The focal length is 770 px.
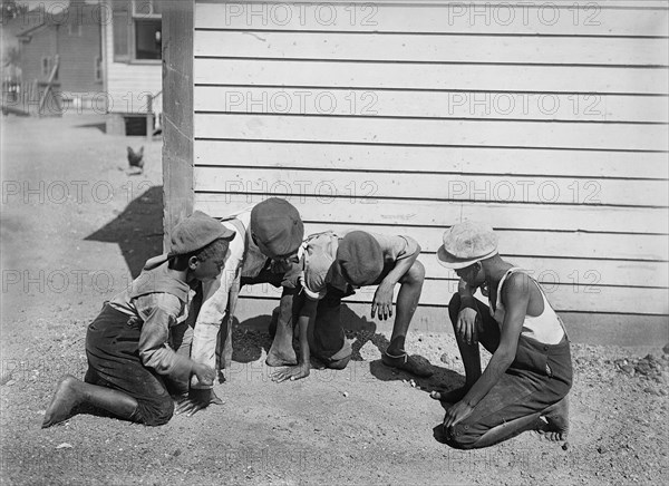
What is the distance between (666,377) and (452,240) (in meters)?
2.54

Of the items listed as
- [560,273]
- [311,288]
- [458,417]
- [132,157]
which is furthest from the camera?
[132,157]

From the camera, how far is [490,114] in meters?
6.36

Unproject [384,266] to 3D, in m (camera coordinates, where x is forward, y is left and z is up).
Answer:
(5.66, -0.36, -0.18)

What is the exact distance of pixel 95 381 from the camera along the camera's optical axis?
4.88 metres

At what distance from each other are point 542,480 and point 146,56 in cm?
1727

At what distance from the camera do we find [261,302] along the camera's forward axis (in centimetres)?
666

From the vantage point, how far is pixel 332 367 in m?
5.87

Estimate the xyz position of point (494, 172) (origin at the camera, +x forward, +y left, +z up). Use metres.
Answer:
(6.43, -1.33, 0.59)

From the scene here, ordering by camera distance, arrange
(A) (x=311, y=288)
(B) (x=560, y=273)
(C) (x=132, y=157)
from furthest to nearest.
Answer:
(C) (x=132, y=157)
(B) (x=560, y=273)
(A) (x=311, y=288)

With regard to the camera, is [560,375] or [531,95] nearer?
[560,375]

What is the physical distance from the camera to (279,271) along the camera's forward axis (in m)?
5.62

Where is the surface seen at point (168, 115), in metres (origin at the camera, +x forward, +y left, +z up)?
(6.31, 1.35, 1.04)

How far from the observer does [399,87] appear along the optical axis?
6.34 metres

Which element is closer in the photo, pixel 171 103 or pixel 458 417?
pixel 458 417

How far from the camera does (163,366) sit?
455 cm

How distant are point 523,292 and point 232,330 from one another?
9.23ft

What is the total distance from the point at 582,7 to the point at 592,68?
499 mm

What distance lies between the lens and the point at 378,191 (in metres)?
6.47

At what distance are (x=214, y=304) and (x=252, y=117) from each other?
201 cm

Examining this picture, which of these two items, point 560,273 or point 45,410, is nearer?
point 45,410

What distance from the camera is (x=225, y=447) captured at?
4590 millimetres

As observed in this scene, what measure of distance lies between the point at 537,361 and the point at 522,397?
241 millimetres
